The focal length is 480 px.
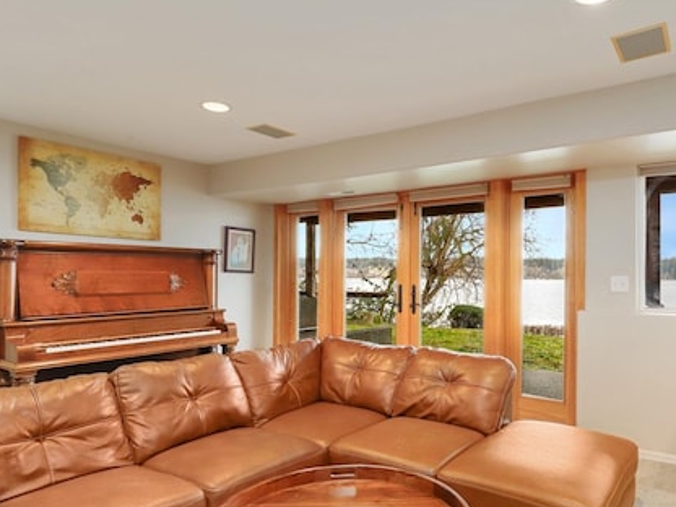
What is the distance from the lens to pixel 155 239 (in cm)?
481

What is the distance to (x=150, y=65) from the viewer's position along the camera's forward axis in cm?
280

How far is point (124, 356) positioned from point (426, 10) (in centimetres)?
313

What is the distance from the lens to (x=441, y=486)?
1746mm

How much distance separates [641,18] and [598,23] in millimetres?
172

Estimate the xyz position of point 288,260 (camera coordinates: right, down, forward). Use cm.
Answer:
(-55, 8, 581)

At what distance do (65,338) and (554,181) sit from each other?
3761mm

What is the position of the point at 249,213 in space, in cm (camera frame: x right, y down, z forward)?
(-97, -46, 572)

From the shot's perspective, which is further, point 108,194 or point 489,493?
point 108,194

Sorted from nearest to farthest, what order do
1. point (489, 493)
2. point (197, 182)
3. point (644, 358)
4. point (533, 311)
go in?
1. point (489, 493)
2. point (644, 358)
3. point (533, 311)
4. point (197, 182)

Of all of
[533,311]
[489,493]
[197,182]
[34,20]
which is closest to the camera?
[489,493]

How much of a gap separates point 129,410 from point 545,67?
2.72 meters

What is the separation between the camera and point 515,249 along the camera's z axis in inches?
156

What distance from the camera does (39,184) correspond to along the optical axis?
13.5 feet

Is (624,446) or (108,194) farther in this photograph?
(108,194)

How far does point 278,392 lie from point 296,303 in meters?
2.71

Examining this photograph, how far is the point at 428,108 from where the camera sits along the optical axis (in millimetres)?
3251

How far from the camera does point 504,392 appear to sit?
2.62 meters

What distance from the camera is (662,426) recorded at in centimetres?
306

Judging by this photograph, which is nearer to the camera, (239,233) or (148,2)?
(148,2)

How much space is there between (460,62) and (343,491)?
212 centimetres

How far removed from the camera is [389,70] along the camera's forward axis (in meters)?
2.67

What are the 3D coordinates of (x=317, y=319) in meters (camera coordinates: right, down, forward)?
(-0.20, 0.73, 5.50)
